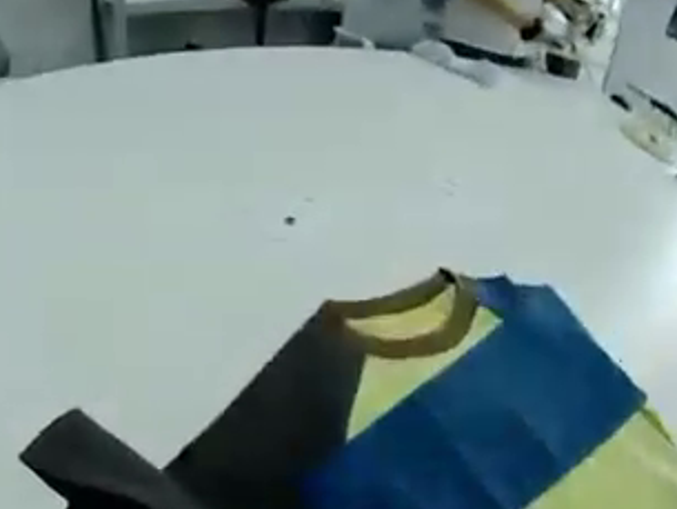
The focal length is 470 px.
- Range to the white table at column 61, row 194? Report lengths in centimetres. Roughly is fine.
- Maybe 19 centimetres.
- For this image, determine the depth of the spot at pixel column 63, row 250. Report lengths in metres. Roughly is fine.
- The depth is 0.17 metres.
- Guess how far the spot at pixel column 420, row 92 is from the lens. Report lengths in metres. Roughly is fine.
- Depth: 0.45 metres.
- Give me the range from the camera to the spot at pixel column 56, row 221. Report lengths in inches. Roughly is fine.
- Its depth is about 7 inches.
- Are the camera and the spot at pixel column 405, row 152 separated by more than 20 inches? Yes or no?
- no
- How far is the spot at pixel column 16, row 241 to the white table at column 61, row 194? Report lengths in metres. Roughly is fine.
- 0.04 metres or so.
